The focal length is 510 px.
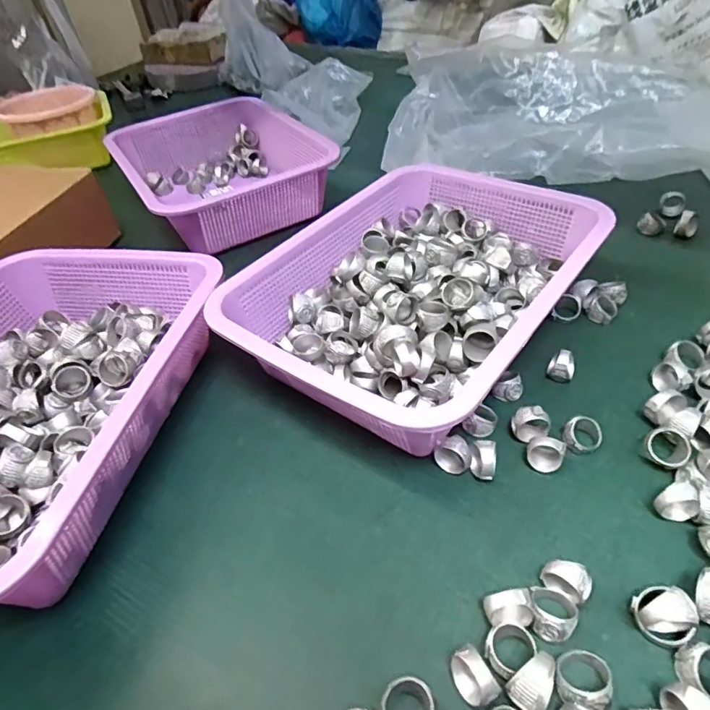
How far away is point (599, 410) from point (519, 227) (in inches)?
7.76

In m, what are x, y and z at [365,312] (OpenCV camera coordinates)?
(0.008, -0.033, 0.401)

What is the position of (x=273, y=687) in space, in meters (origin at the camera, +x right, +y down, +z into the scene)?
(-0.042, 0.172, 0.265)

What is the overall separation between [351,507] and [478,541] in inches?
3.27

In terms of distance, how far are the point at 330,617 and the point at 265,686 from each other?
4.7cm

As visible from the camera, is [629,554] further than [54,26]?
No

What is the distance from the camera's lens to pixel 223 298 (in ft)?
1.30

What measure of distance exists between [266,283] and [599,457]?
0.28 meters

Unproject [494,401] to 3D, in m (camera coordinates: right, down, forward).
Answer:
(0.108, 0.036, 0.394)

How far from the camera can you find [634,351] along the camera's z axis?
415mm

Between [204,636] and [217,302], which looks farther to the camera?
[217,302]

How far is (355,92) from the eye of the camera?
2.834 feet

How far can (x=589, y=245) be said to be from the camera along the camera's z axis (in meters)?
0.40

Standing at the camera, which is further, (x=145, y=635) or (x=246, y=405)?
(x=246, y=405)

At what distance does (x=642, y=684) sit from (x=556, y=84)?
2.536 ft

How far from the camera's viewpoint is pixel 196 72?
105.3 centimetres

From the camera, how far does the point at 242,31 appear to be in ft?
2.82

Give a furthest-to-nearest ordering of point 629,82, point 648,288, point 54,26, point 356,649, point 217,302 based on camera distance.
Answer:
point 54,26 > point 629,82 > point 648,288 > point 217,302 > point 356,649

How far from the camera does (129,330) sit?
0.41m

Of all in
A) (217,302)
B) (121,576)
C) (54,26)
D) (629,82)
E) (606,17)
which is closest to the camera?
(121,576)

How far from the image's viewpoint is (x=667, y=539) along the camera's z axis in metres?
0.30

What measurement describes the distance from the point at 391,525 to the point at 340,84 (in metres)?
0.78

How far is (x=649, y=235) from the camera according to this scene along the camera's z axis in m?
0.54
